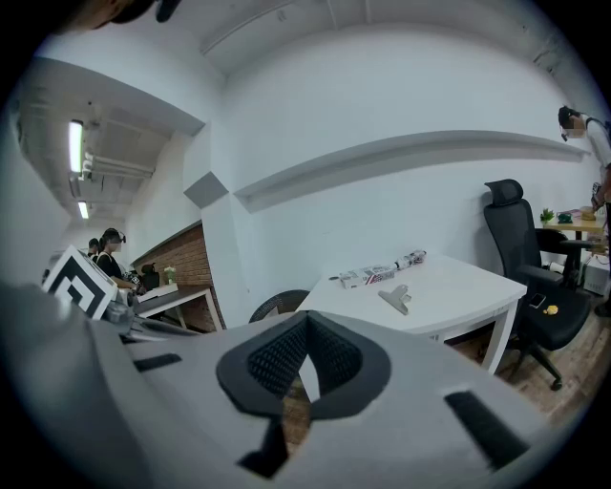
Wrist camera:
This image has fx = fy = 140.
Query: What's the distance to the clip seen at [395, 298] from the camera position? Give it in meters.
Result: 0.440 m, roughly.
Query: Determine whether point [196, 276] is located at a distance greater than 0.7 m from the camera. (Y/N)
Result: Y
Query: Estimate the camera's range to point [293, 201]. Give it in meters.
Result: Around 1.017 m.
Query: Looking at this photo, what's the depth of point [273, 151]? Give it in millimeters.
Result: Around 860 mm.
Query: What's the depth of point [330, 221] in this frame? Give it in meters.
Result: That's 0.941 m.
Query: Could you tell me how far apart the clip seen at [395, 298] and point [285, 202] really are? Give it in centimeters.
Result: Best guess: 90.1 cm.
